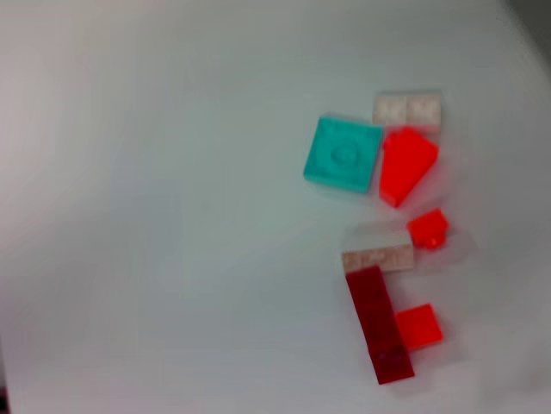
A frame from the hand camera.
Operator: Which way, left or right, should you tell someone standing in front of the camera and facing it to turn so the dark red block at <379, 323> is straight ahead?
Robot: Left
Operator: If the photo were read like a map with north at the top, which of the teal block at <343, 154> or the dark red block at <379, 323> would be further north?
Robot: The teal block
